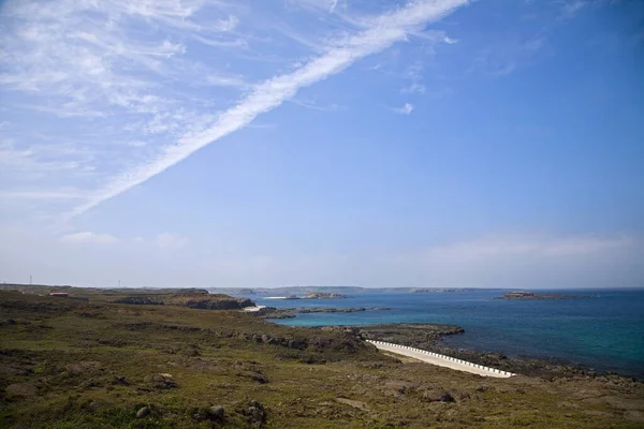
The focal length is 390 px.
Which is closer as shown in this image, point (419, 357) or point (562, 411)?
point (562, 411)

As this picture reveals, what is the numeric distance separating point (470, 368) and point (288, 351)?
63.0 feet

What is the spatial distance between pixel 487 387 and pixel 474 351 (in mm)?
30718

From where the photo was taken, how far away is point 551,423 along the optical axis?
64.5 feet

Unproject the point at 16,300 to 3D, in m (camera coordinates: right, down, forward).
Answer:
(-44.67, 12.64, 57.59)

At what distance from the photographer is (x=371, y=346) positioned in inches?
2035

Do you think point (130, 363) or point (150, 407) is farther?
point (130, 363)

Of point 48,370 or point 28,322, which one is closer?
point 48,370

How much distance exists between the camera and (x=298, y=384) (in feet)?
91.4

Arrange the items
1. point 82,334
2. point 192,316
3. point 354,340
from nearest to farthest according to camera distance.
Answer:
point 82,334, point 354,340, point 192,316

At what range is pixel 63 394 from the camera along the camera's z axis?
19562 millimetres

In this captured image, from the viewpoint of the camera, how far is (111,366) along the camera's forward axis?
2684 centimetres

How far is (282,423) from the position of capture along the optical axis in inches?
737

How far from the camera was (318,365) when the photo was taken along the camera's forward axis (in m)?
39.1

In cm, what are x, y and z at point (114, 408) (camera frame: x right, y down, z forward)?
(-887, 827, 1681)

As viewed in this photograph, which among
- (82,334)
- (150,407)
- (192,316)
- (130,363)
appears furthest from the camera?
(192,316)

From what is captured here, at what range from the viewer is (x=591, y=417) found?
20797 mm

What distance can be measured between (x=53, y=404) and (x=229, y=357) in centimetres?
2132

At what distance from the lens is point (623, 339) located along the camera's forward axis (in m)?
64.3

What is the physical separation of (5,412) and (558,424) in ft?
82.6

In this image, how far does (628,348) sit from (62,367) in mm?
68466

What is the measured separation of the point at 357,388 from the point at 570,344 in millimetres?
50089

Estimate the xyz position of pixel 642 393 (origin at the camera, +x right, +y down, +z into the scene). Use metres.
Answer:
(22.20, 12.38, 27.28)
